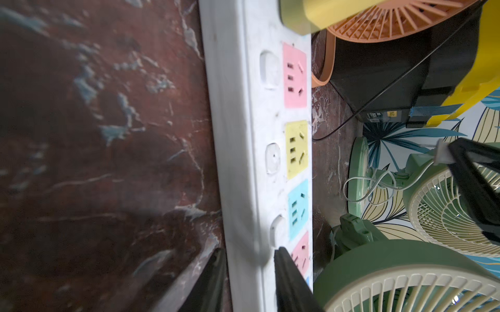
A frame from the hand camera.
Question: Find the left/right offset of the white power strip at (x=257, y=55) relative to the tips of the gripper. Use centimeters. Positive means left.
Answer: -0.4

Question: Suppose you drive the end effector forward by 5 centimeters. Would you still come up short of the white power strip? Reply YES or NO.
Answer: NO

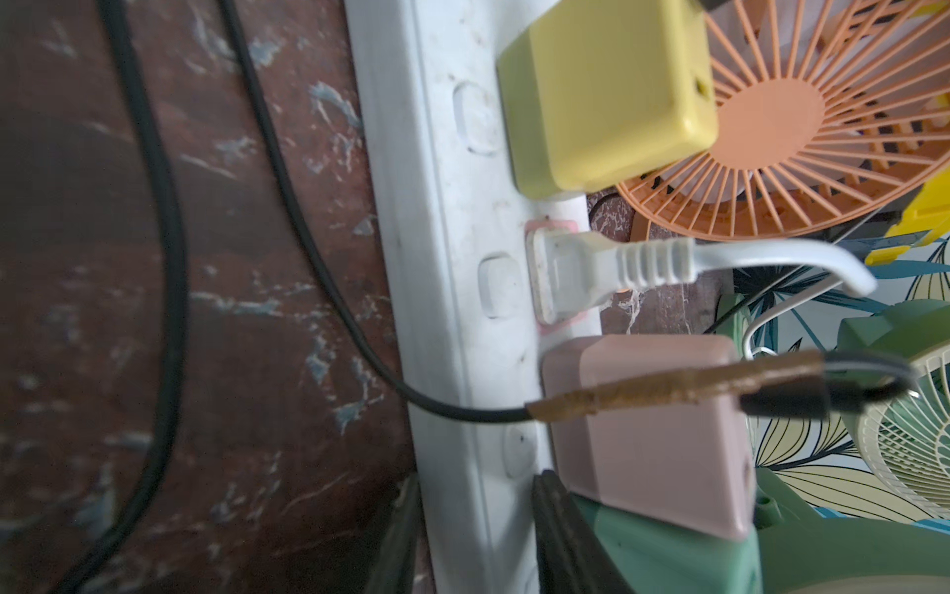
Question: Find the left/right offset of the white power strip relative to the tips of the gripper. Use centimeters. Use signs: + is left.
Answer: 0.5

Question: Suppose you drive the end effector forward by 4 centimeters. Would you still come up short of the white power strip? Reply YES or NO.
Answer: NO

